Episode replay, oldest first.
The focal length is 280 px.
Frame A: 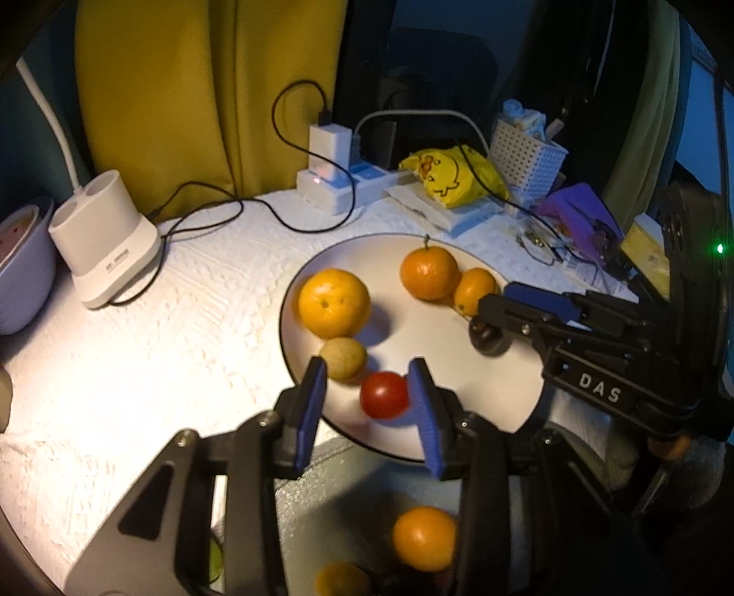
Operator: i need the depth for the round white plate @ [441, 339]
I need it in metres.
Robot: 0.191 m
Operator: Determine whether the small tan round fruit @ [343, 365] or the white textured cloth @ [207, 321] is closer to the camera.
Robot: the small tan round fruit
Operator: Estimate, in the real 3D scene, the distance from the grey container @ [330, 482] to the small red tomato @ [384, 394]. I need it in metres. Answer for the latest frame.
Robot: 0.057 m
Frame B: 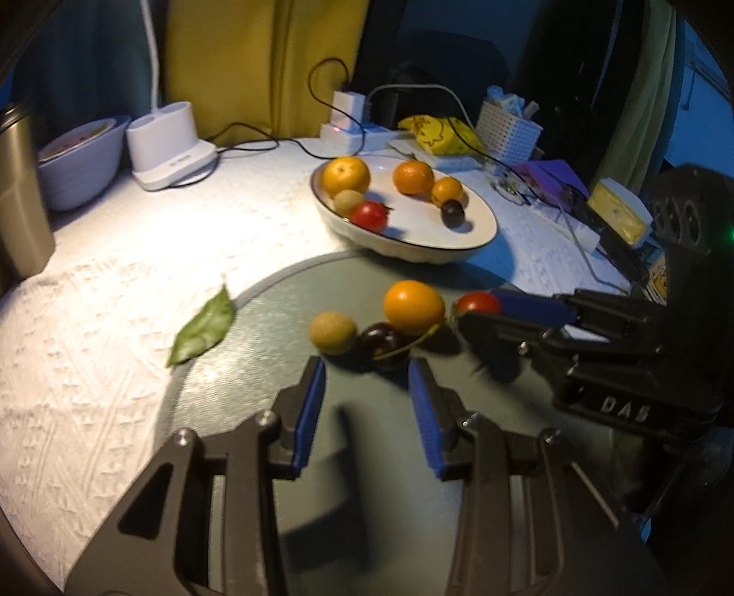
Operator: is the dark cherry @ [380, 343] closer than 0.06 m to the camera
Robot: nope
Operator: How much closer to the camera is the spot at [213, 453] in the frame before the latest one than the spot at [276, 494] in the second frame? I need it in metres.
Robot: 0.035 m
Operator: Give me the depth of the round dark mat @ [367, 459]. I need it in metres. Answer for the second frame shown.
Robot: 0.120 m
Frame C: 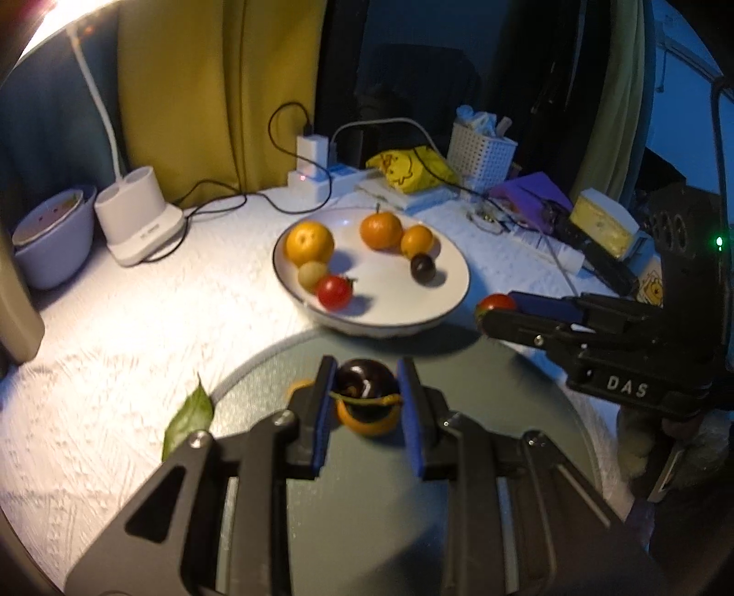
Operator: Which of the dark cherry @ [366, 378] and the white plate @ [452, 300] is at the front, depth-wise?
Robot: the dark cherry
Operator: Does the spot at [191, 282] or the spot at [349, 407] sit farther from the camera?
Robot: the spot at [191, 282]
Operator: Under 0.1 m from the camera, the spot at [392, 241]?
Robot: nope
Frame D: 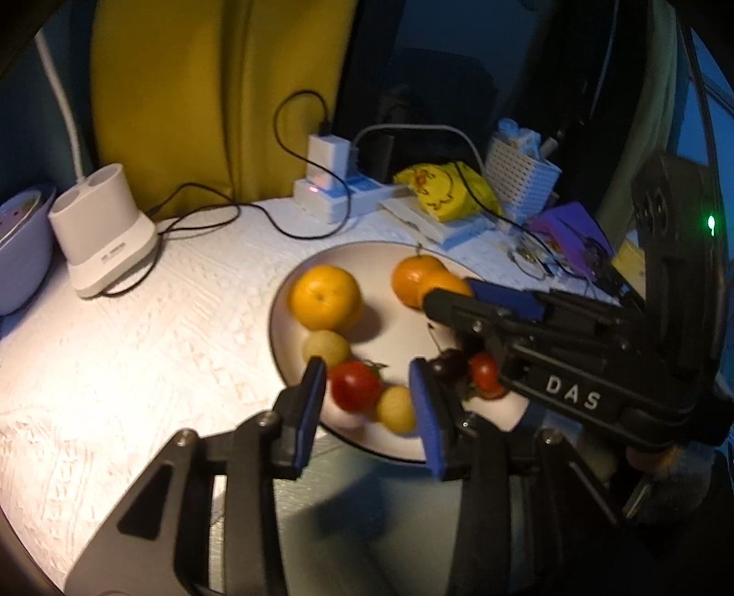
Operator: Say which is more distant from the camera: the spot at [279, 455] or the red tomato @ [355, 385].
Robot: the red tomato @ [355, 385]
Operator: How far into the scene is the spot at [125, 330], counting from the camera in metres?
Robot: 0.148 m
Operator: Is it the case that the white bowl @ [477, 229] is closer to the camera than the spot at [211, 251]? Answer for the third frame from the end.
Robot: nope
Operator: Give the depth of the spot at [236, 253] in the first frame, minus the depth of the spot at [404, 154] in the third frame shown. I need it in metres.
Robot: -0.137 m
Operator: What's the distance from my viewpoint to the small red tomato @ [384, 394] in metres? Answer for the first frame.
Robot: 0.130 m
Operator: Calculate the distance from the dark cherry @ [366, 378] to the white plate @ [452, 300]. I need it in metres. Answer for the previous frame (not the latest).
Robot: 0.137 m
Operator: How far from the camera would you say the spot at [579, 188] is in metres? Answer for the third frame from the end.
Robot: 0.404 m
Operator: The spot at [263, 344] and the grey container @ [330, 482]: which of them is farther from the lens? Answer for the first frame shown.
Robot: the spot at [263, 344]
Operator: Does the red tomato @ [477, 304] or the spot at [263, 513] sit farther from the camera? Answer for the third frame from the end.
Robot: the red tomato @ [477, 304]
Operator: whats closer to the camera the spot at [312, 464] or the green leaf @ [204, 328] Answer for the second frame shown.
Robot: the spot at [312, 464]
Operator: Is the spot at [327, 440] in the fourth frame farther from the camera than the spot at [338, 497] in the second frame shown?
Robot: yep
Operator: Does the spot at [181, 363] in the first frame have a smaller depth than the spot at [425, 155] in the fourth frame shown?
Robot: yep
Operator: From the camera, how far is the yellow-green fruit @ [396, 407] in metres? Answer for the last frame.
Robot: 0.134 m
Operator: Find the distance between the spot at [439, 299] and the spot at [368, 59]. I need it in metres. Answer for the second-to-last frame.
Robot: 0.486 m
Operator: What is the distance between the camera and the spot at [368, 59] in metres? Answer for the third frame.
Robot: 0.396 m
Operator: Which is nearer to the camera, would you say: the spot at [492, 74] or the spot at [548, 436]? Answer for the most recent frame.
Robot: the spot at [548, 436]
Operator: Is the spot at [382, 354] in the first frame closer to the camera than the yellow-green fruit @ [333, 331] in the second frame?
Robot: nope
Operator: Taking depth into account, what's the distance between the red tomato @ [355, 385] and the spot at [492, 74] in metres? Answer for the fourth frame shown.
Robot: 0.625 m
